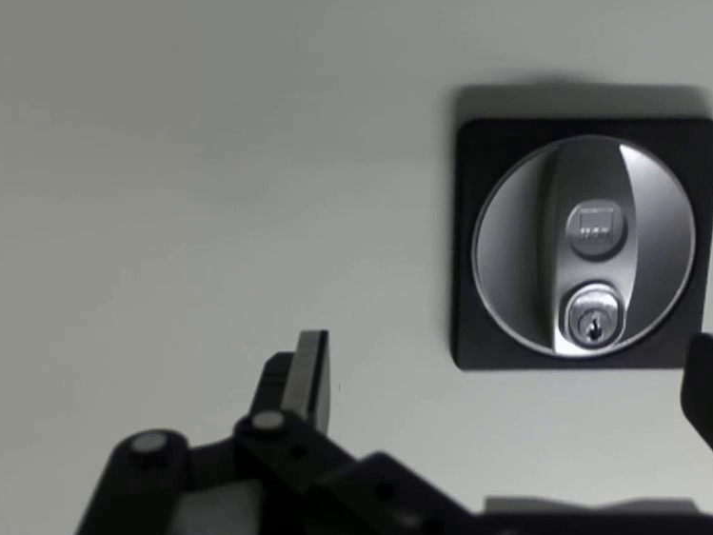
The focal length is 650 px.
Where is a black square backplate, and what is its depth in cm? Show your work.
Position in the image: (479, 344)
Edges: (585, 368), (587, 82)
Size in the image = √((587 - 585)² + (368 - 82)²) = 286 px
True size ≈ 9.6 cm
Depth = focal length × true size / size in the image = 650 × 9.6 / 286 = 21.8 cm
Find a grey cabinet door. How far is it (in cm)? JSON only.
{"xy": [156, 216], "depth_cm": 21.6}
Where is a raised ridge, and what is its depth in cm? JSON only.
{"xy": [595, 269], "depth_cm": 20.8}
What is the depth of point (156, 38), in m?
0.203
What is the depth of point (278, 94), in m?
0.208
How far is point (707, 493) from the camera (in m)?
0.245
